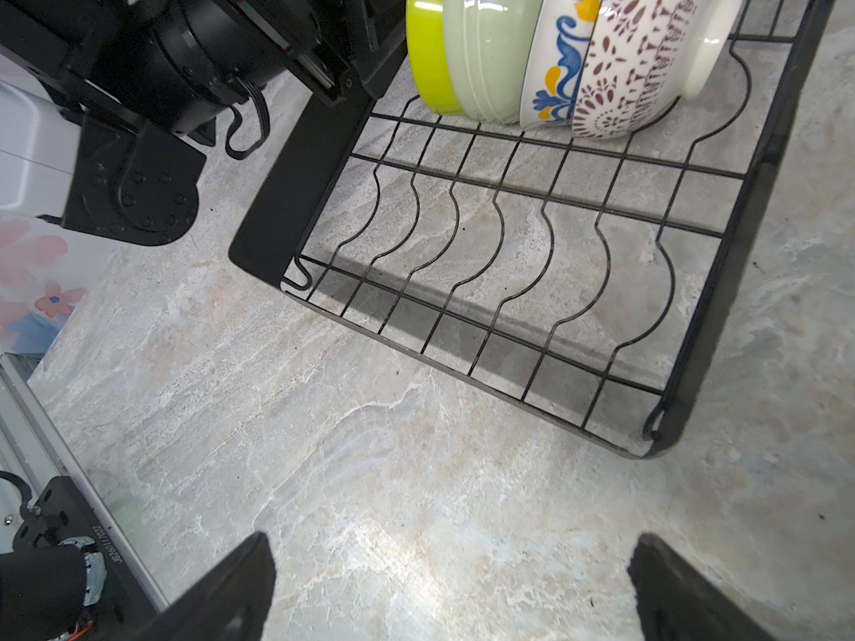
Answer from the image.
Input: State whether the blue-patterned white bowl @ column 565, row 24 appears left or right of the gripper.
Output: right
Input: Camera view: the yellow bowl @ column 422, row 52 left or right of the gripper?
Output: left
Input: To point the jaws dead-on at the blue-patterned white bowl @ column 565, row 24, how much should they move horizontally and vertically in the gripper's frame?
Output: right: 5.3 centimetres, up: 13.5 centimetres
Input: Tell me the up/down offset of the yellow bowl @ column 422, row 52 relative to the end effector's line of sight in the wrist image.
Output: up: 13.1 centimetres
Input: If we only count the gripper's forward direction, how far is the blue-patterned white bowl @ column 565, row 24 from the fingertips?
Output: 17.6 centimetres
